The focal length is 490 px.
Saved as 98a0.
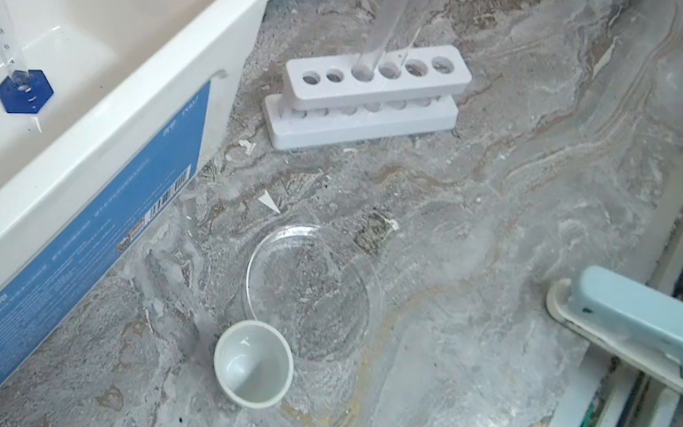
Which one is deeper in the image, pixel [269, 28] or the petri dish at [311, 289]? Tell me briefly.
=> Pixel [269, 28].
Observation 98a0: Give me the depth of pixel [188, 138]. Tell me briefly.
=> Approximately 27.7 centimeters.
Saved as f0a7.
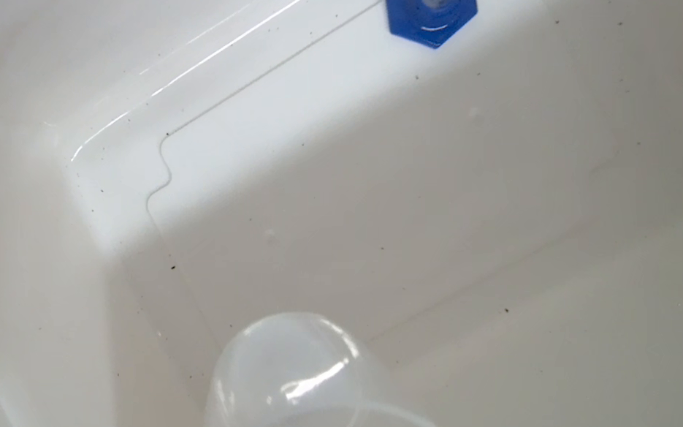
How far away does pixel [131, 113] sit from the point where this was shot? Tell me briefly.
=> That's 23.1 centimeters.
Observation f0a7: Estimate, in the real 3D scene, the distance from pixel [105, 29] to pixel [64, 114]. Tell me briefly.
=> About 6.4 centimeters apart.
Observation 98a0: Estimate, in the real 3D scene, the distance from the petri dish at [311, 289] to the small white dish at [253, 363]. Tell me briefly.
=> Roughly 6.5 centimeters in a straight line.
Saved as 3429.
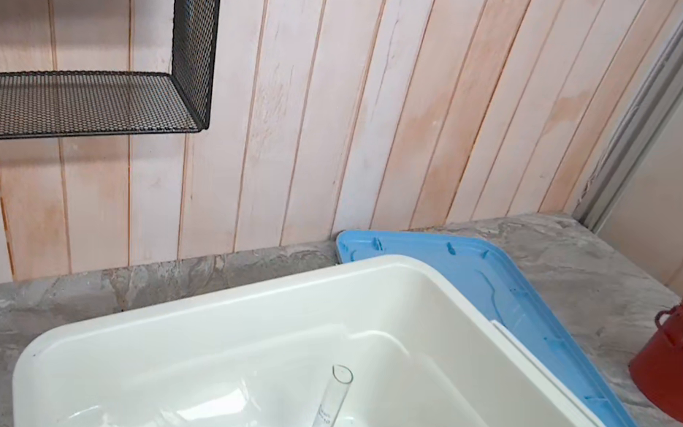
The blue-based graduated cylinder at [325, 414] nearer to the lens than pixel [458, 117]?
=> Yes
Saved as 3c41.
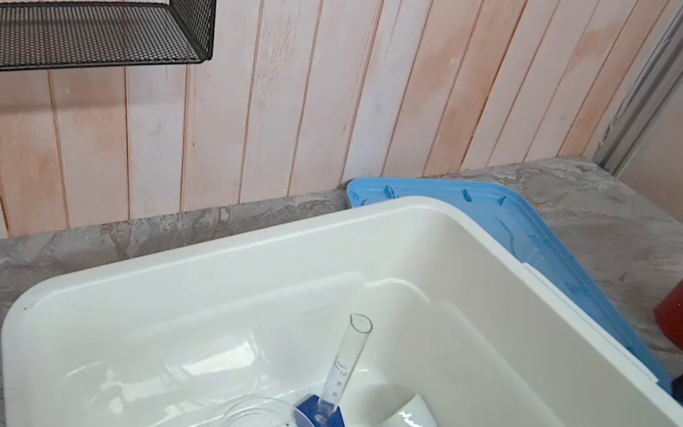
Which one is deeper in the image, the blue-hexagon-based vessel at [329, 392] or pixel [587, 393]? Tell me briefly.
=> The blue-hexagon-based vessel at [329, 392] is further.
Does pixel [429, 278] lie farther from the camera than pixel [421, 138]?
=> No
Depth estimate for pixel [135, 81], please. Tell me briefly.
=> It's 46.3 centimeters away.
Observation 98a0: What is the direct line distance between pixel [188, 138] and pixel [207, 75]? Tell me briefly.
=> Roughly 4.9 centimeters in a straight line.
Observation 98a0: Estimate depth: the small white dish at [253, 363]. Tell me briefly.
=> Its depth is about 30.8 centimeters.
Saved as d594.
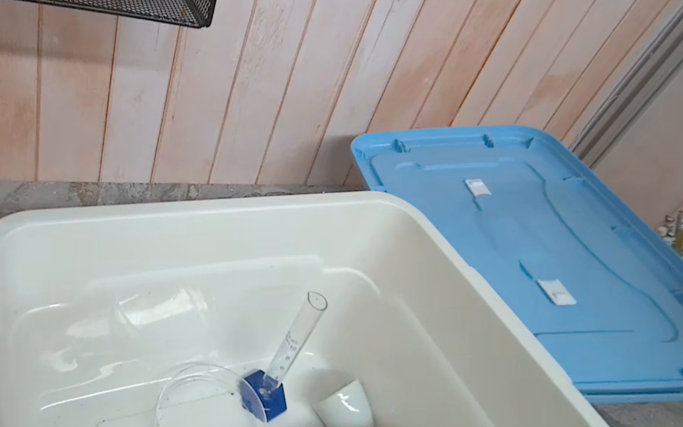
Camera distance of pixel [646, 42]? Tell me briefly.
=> Roughly 85.6 centimeters from the viewpoint.
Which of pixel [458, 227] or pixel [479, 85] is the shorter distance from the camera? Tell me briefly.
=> The nearer one is pixel [458, 227].
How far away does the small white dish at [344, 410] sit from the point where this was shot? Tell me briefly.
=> The small white dish at [344, 410] sits about 43.1 centimeters away.
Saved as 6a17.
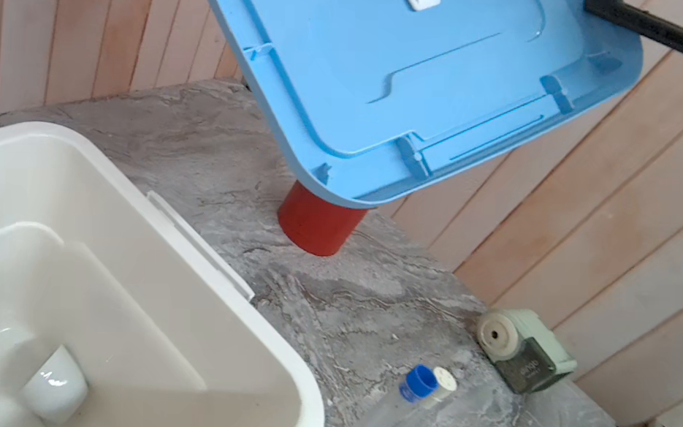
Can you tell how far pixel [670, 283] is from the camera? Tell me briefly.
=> Looks like 74.1 centimeters.
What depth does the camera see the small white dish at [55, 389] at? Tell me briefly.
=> Roughly 30.2 centimeters from the viewpoint.
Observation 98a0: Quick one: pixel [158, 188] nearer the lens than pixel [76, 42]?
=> Yes
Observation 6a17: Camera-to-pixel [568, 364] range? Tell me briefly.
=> 65.1 centimeters.
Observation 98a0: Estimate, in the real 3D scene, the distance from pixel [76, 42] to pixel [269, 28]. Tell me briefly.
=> They're about 17.4 centimeters apart.
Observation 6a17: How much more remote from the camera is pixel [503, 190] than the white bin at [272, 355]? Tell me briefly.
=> 53.5 centimeters, approximately.
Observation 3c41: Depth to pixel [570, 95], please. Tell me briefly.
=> Maybe 83.1 centimeters.
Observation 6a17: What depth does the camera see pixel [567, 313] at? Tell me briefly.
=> 79.8 centimeters.
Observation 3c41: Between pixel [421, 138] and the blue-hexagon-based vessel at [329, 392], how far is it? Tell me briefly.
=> Looks like 41.2 centimeters.
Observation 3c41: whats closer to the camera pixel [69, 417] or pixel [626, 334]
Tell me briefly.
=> Closer: pixel [69, 417]
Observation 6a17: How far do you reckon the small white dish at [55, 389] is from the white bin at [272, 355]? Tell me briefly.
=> Close to 17.2 centimeters.
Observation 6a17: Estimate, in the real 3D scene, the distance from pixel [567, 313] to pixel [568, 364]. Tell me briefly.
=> The distance is about 15.9 centimeters.
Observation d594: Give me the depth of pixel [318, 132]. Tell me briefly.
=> 66.2 centimeters, roughly.
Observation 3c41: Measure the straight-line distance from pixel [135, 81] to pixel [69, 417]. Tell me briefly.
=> It's about 30.7 centimeters.
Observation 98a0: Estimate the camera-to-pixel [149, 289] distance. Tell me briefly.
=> Approximately 31.0 centimeters.
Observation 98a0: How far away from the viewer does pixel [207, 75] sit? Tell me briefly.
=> I'd estimate 24.1 centimeters.
